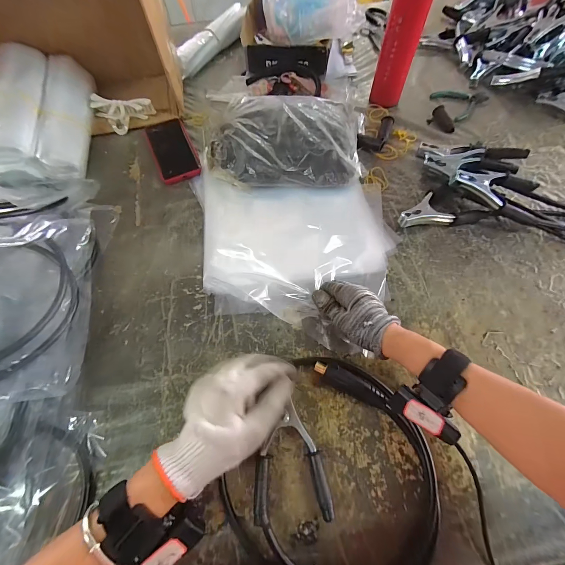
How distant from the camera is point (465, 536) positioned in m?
0.296

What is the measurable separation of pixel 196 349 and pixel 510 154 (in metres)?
0.577

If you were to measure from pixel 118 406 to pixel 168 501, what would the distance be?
15.8 cm

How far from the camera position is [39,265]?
0.399 meters

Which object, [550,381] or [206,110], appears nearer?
[550,381]

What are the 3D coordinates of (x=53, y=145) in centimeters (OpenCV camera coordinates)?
(-41.3, -24.7, 51.6)

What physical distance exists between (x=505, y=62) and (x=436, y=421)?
775mm

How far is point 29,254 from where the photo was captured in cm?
39.5

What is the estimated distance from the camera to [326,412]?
35.1 cm

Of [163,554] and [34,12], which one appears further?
[34,12]

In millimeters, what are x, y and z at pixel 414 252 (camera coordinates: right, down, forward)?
(208, -48, 453)

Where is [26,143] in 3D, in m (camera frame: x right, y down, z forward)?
(-0.437, -0.236, 0.489)

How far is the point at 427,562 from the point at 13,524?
410 mm

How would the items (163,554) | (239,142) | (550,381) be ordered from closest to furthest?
(163,554), (550,381), (239,142)

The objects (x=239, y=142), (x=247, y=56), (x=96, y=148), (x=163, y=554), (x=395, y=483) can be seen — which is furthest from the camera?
(x=247, y=56)

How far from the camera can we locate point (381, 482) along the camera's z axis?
318 mm

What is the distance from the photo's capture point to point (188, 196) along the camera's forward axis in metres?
0.516

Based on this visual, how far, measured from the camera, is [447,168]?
474 mm

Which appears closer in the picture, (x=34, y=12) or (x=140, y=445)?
(x=140, y=445)

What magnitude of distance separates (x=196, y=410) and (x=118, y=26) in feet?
2.420

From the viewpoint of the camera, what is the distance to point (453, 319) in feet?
1.319

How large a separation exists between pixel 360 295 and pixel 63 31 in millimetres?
773

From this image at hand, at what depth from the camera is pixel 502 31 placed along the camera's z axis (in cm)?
68.1
